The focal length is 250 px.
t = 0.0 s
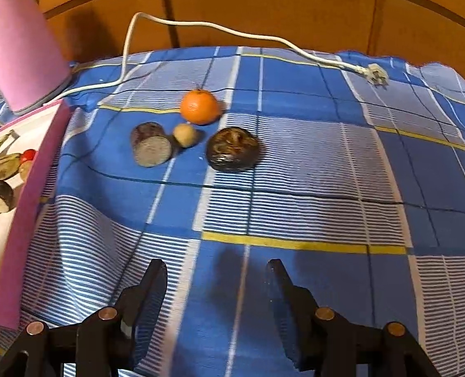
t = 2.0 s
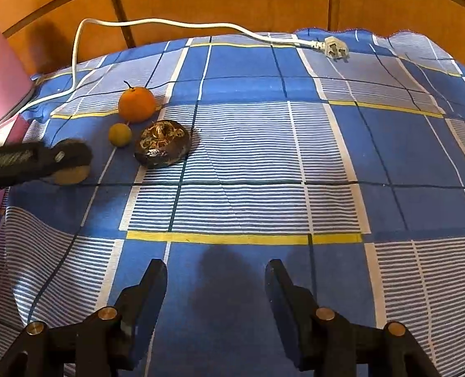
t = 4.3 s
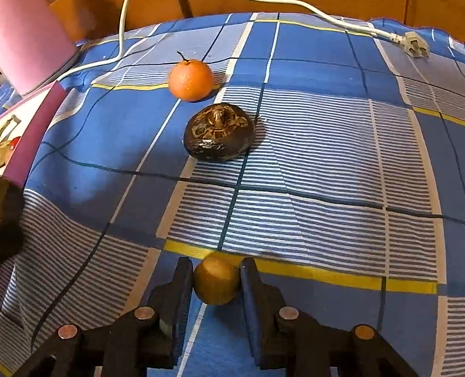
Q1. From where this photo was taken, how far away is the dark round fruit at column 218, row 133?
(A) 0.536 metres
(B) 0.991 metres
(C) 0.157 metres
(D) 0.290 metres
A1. C

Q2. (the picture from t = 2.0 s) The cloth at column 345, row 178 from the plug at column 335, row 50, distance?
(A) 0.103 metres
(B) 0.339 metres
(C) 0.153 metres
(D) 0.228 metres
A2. D

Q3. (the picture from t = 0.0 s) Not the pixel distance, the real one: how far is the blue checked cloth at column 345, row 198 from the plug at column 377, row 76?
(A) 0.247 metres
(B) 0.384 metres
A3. A

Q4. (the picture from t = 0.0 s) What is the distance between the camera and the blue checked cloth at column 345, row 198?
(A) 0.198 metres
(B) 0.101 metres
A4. A

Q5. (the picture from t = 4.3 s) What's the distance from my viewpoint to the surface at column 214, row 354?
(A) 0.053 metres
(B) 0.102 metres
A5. B

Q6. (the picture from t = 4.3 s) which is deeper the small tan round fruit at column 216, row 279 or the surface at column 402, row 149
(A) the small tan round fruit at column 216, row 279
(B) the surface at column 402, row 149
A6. B

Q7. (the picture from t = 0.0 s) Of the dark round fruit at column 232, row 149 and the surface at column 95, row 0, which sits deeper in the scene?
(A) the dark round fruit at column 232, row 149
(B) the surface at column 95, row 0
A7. B

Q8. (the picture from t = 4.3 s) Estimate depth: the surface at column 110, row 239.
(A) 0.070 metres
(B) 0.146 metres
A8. B

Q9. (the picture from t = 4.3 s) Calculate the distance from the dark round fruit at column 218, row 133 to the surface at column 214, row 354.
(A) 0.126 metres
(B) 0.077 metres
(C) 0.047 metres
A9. A

